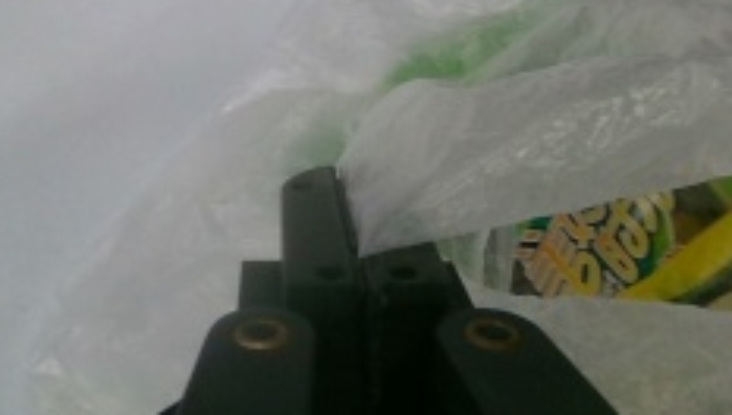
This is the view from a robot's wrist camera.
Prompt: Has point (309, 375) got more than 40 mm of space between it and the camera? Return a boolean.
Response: True

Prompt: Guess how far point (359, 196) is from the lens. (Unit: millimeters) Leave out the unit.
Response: 120

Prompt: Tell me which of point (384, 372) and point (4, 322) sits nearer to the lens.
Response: point (384, 372)

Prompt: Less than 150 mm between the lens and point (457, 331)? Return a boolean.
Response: True

